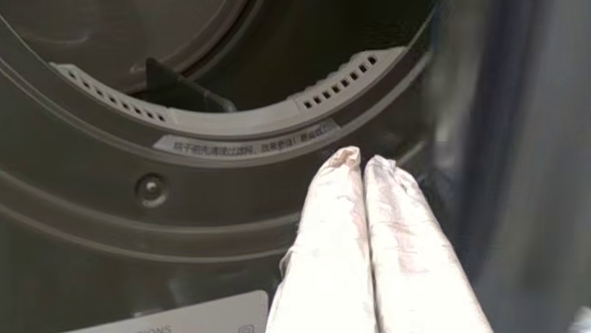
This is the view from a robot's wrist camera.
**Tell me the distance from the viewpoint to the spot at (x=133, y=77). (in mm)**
1028 millimeters

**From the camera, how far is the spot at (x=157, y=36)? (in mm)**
1037 millimeters

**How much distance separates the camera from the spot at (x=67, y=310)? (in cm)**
41.8 centimeters

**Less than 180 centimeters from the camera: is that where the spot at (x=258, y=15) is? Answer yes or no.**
yes

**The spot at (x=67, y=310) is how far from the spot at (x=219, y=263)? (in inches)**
4.4 inches

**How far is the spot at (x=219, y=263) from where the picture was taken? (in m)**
0.465 meters

